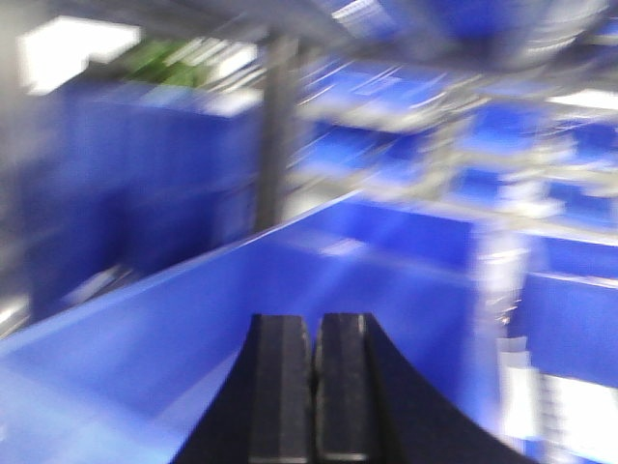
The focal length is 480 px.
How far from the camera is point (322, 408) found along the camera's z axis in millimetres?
85

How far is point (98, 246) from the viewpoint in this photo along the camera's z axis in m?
0.797

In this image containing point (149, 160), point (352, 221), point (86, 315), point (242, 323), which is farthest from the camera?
point (352, 221)

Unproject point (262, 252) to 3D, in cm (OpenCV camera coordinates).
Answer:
(-6.9, 5.5, 71.1)

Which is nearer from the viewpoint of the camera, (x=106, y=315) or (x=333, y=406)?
(x=333, y=406)

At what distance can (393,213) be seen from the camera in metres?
1.042

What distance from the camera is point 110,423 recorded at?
10.19 inches

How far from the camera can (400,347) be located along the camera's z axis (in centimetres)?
65.8

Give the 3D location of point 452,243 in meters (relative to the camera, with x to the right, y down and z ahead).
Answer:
(0.306, 0.058, 1.012)

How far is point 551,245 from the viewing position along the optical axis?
1047 millimetres

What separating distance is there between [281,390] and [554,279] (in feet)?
2.606

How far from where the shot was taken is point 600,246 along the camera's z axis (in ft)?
3.364

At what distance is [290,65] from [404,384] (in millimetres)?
867

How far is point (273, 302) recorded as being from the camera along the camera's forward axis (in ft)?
2.362

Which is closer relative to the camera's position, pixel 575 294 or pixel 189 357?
pixel 189 357

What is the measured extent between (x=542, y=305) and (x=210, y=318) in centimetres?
53.1

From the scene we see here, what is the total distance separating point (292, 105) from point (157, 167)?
27.7 centimetres

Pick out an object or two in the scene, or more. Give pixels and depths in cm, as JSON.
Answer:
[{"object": "motion-blurred blue bin wall", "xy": [194, 330], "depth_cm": 57.5}]
